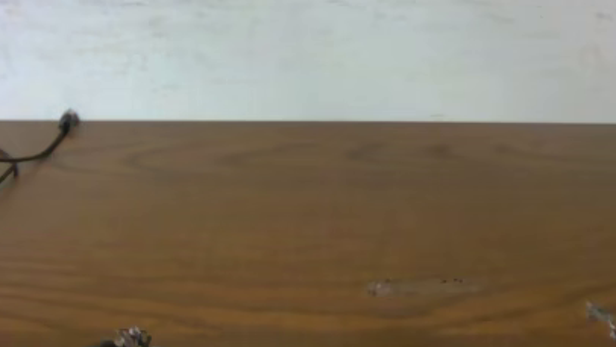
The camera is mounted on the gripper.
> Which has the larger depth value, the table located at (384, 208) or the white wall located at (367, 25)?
the white wall
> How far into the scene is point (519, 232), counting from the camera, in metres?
0.398 m
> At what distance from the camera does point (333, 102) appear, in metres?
0.607 m
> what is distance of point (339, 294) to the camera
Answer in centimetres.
34.8 cm
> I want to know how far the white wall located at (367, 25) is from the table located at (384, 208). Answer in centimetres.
23.1 cm
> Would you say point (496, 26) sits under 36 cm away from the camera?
no
